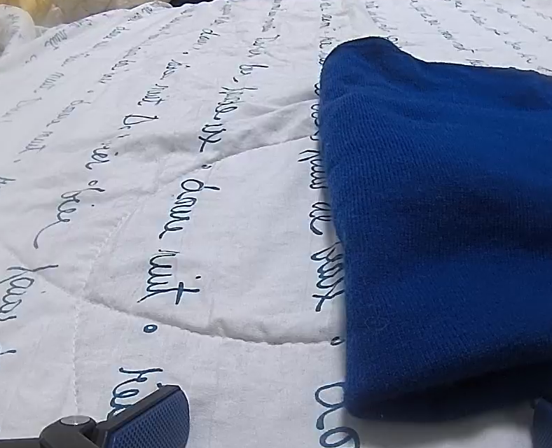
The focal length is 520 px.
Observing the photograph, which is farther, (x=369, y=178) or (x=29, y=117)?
(x=29, y=117)

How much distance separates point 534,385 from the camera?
0.14 meters

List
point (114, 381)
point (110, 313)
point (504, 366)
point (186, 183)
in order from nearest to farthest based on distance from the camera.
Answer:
point (504, 366)
point (114, 381)
point (110, 313)
point (186, 183)

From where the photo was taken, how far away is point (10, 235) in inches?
9.28

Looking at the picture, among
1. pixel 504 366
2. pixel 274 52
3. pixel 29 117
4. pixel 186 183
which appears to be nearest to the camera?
pixel 504 366

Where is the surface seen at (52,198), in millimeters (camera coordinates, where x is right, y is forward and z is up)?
(-120, 261, 15)

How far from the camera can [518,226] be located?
0.17 metres

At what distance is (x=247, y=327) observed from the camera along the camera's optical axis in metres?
0.18

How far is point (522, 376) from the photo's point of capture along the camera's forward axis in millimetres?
135

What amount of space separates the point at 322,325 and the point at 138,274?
0.261ft

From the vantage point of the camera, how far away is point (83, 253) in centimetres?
22.0

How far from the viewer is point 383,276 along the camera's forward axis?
0.521 ft

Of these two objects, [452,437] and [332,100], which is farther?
[332,100]

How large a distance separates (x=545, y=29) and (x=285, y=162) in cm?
51.0

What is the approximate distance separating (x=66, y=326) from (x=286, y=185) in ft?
0.41

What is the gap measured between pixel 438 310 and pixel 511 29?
0.55 m

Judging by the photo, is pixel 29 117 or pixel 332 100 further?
pixel 29 117

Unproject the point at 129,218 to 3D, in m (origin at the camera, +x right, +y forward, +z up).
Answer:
(-0.069, 0.240, 0.003)

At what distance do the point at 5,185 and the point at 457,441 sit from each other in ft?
0.90

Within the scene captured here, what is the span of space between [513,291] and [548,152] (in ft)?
0.33

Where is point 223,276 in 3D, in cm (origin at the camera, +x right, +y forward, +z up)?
(-2.0, 20.0, -2.0)

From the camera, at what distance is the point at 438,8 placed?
0.66m

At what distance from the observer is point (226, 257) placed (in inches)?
8.29
